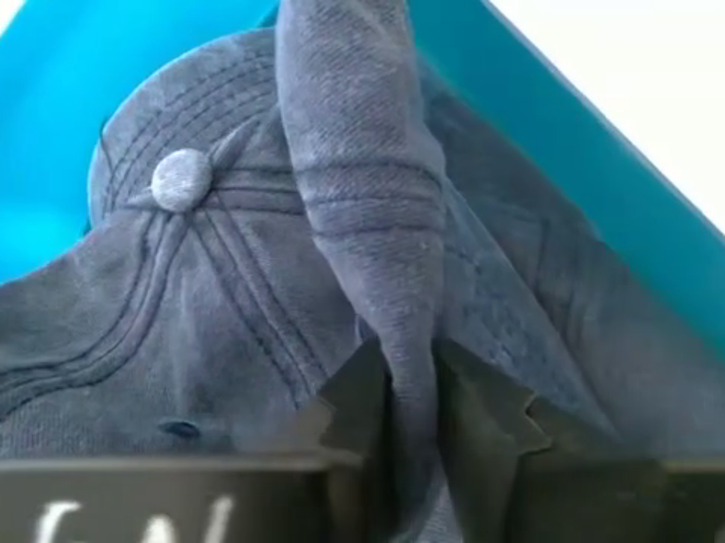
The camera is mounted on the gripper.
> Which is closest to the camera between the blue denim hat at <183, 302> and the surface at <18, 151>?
the blue denim hat at <183, 302>
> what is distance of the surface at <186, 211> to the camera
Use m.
0.127 m
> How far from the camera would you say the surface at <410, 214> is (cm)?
9.3 cm
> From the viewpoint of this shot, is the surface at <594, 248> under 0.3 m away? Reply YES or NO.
YES
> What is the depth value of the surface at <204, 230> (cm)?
12.5 cm
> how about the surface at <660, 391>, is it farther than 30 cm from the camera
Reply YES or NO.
NO
